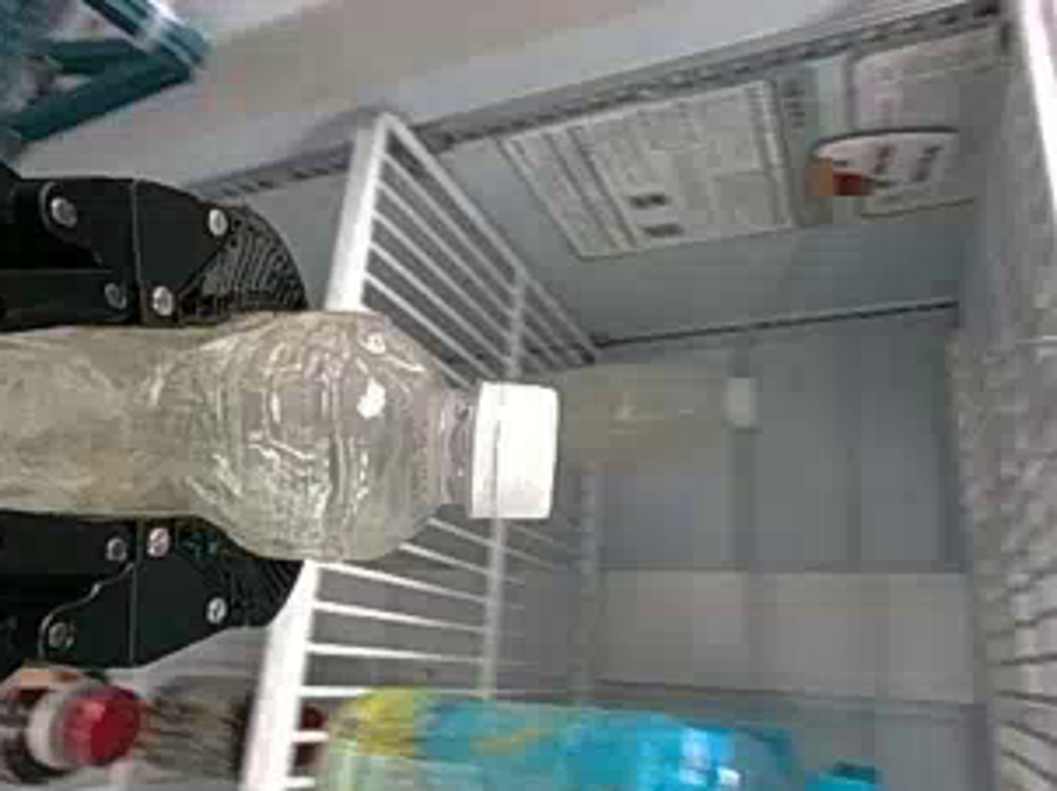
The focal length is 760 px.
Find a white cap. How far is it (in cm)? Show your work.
Location: (516, 428)
Edges: (511, 514), (518, 385)
Span in the image = sqrt((518 - 511)**2 + (514 - 385)**2) = 129 px
Actual span ~ 2.7 cm
Depth = focal length * actual span / span in the image = 760 * 2.7 / 129 = 15.9 cm
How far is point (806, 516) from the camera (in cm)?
57.1
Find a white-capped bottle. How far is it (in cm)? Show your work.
Location: (274, 425)
Edges: (236, 323), (236, 540)
Span in the image = 540 - 323 = 217 px
Actual span ~ 4.2 cm
Depth = focal length * actual span / span in the image = 760 * 4.2 / 217 = 14.7 cm
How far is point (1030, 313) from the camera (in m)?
0.311
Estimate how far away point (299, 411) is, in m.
0.143
